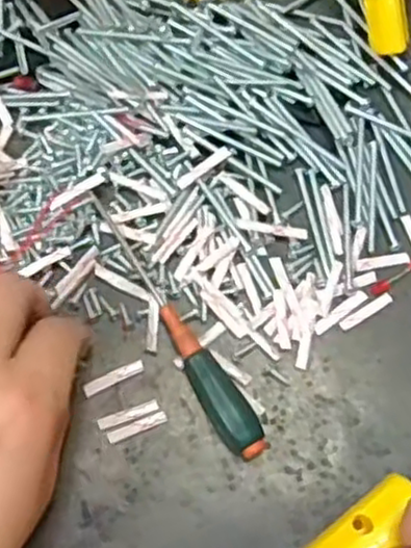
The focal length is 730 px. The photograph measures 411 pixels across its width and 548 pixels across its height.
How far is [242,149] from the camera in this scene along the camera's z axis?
1.191ft

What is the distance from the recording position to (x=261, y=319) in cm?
34.0

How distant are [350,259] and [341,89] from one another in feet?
0.293

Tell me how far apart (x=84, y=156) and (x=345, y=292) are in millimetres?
144

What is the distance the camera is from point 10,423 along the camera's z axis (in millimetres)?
249

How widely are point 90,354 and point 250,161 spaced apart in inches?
4.83

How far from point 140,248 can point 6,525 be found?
0.466ft

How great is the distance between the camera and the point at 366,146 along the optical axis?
14.53 inches

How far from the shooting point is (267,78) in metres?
0.372

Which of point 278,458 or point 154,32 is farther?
point 154,32

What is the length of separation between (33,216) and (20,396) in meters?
0.128

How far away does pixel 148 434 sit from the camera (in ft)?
1.068

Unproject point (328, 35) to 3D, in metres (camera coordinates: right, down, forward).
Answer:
(0.064, -0.125, 0.386)

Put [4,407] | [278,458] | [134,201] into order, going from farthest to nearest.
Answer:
[134,201]
[278,458]
[4,407]

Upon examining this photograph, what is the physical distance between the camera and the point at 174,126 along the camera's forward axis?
36.5cm

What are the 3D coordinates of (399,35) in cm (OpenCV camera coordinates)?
(9.3, -11.5, 35.4)

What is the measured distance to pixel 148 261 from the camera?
34.8 centimetres

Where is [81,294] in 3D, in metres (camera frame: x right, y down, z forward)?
(-0.059, 0.010, 0.346)

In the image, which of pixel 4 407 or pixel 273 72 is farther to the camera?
pixel 273 72

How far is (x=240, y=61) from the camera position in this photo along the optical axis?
0.374m

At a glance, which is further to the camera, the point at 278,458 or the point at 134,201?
the point at 134,201

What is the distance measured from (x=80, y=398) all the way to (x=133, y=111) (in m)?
0.142

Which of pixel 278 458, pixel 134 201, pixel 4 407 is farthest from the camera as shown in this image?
pixel 134 201
